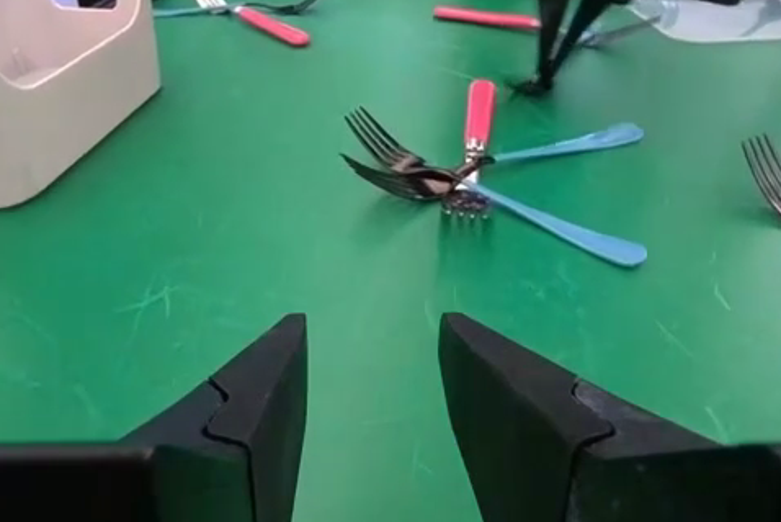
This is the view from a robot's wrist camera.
Which of the pink handle near [481, 87] or the red handle near [285, 33] would a right-to-left scan of the image pass over first?
Answer: The pink handle.
Sideways bump of the pink handle near [481, 87] with the gripper: leading edge is left or right, camera view?
Answer: Right.
Should someone who says the red handle near [285, 33] appears left of the gripper in the wrist camera view be corrected?
Answer: No.
